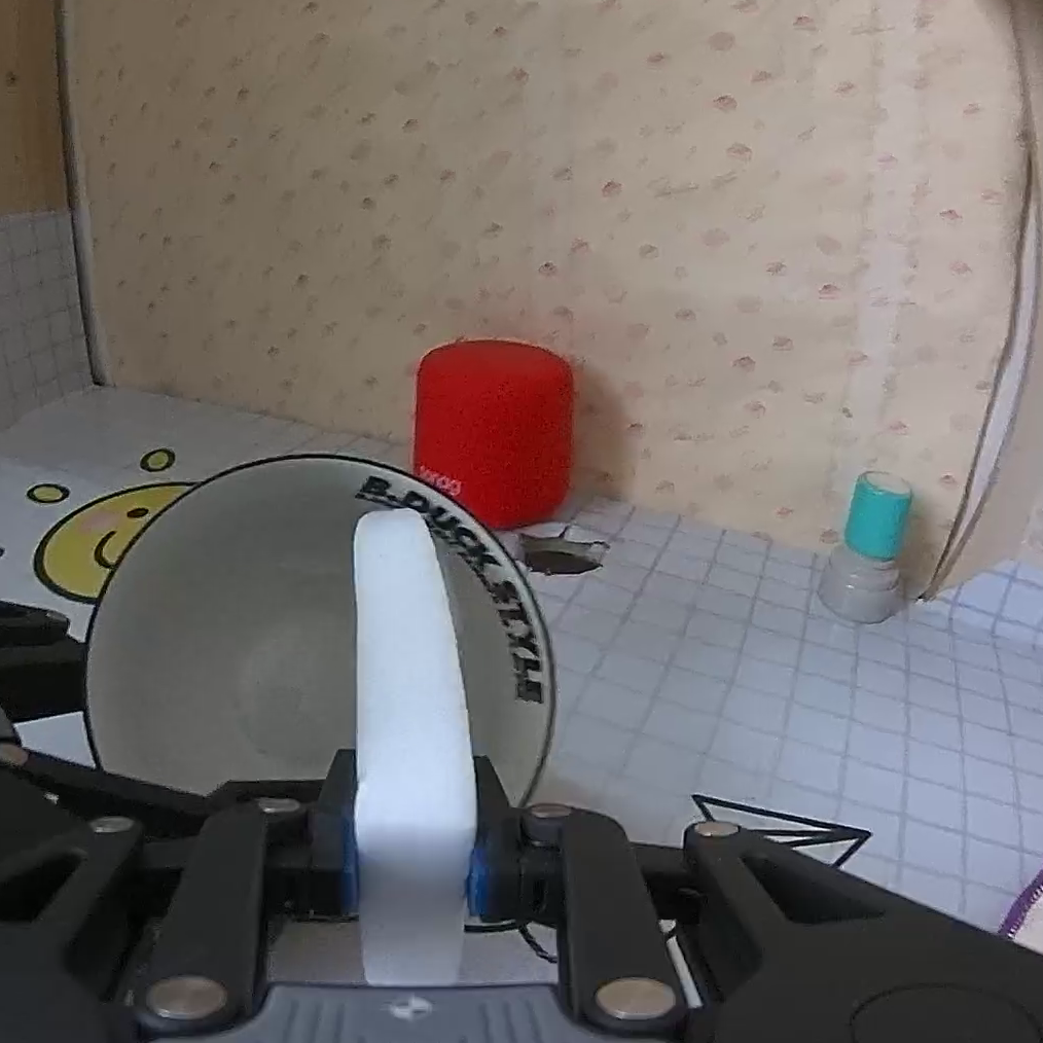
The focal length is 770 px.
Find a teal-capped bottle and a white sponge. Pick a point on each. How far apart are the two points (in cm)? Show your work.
Teal-capped bottle: at (869, 547), depth ≈ 29.3 cm
White sponge: at (406, 660), depth ≈ 12.6 cm
Gap in the image plane ≈ 20.5 cm
Depth gap = 29.3 - 12.6 = 16.7 cm
Total distance = √(gap in the image plane² + depth gap²) = √(20.5² + 16.7²) = 26.4 cm
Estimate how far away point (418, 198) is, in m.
0.37
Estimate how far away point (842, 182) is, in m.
0.26
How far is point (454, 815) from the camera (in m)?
0.10
